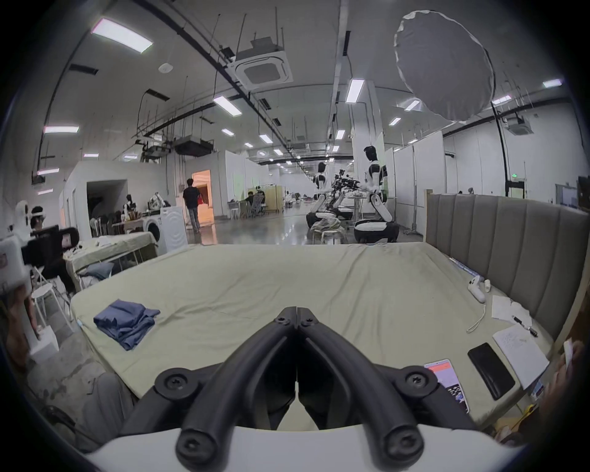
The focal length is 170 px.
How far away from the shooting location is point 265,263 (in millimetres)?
891

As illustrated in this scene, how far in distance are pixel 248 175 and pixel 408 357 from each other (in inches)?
357.18

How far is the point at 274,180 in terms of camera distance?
331.09 inches

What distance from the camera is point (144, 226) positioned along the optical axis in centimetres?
230.2

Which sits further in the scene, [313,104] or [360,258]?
[313,104]

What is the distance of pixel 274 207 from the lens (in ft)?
27.113

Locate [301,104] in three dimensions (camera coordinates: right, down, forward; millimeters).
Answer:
(283, -5828, 6299)

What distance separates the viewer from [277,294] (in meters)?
0.590

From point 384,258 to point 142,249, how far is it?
2.610 metres

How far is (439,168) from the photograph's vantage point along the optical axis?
6.271 feet

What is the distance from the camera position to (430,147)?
201.5 cm

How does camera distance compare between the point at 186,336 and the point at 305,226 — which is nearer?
the point at 186,336

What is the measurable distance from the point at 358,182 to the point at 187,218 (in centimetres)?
764.0

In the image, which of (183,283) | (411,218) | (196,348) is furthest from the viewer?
(411,218)

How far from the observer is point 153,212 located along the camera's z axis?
225.8 cm

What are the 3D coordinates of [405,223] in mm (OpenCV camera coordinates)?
(2461, -275, 3410)

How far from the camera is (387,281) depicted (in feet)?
1.968

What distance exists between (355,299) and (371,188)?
85.99 inches

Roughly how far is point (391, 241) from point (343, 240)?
120.4 cm

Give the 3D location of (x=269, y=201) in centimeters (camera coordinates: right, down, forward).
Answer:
(-119.2, -164.8, 820.8)

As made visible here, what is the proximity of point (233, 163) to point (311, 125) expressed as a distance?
14.746 ft

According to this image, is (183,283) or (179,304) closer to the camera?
(179,304)

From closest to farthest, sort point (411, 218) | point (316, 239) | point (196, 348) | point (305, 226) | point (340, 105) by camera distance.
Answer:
point (196, 348)
point (316, 239)
point (411, 218)
point (305, 226)
point (340, 105)
